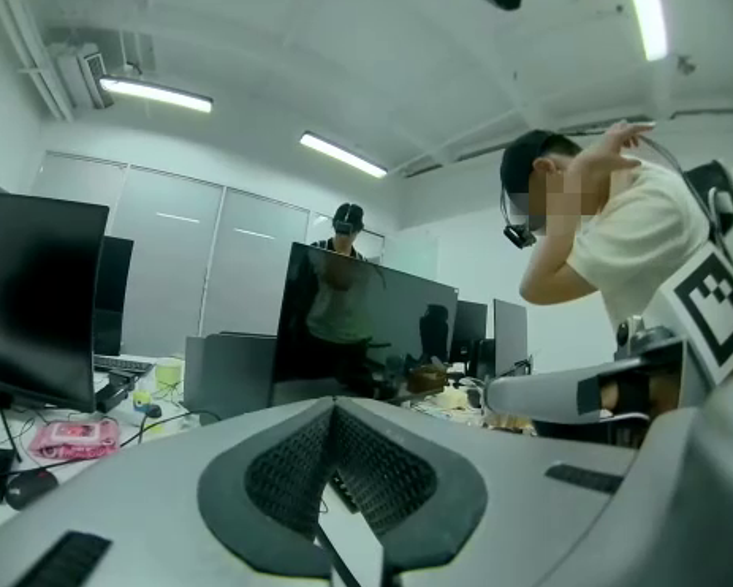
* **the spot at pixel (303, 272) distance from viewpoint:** 441 millimetres
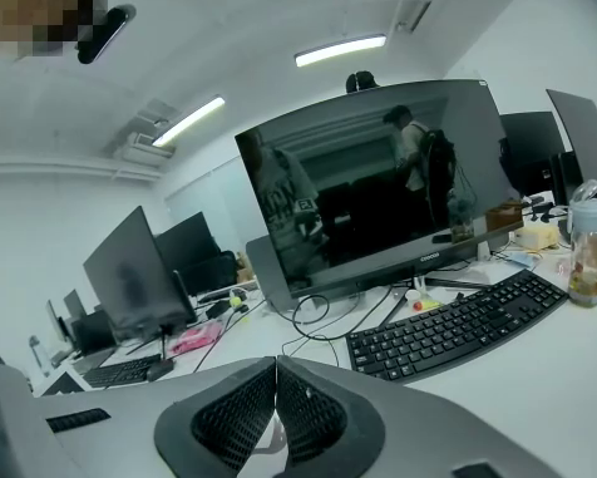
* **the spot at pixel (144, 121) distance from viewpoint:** 2282 millimetres
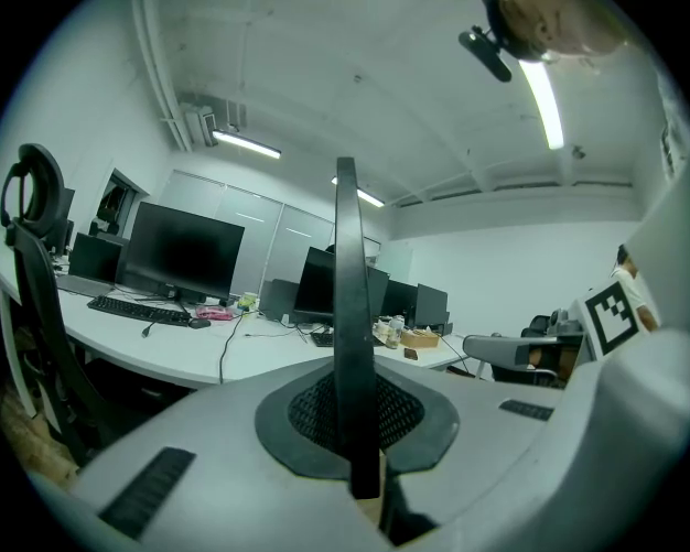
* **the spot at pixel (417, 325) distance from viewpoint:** 1337 millimetres
